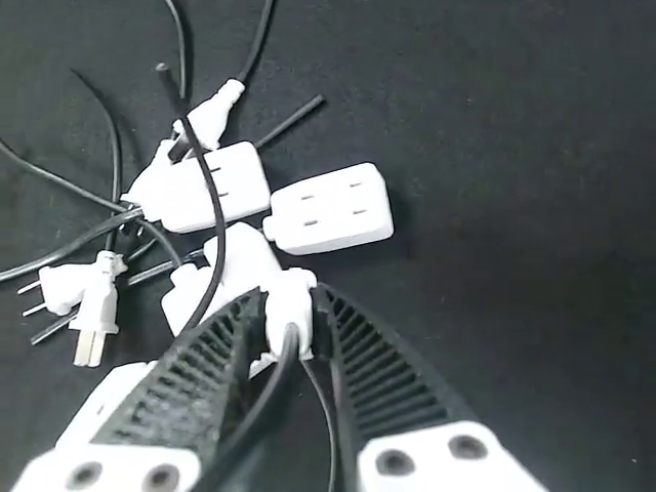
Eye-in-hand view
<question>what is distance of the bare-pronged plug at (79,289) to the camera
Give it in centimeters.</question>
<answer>That's 23 cm.</answer>
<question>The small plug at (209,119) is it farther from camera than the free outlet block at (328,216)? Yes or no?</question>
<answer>yes</answer>
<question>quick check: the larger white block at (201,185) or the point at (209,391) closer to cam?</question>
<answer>The point at (209,391) is closer.</answer>
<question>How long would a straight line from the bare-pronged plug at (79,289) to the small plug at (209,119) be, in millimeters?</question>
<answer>Roughly 104 mm in a straight line.</answer>
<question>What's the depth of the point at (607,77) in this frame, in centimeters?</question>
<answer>I'd estimate 20 cm.</answer>
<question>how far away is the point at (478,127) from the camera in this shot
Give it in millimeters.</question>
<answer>About 209 mm from the camera.</answer>
